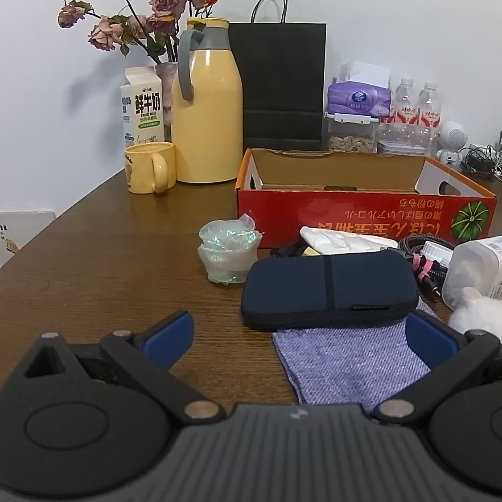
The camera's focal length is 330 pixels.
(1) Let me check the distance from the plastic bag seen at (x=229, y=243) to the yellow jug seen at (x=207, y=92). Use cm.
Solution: About 36 centimetres apart.
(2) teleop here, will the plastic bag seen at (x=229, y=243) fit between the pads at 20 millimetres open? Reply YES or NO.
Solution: NO
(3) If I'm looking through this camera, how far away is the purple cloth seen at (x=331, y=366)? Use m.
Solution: The purple cloth seen at (x=331, y=366) sits about 0.22 metres away.
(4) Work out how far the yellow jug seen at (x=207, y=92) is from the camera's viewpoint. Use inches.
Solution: The camera is 21 inches from the yellow jug seen at (x=207, y=92).
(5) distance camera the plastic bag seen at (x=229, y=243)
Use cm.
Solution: 29 centimetres.
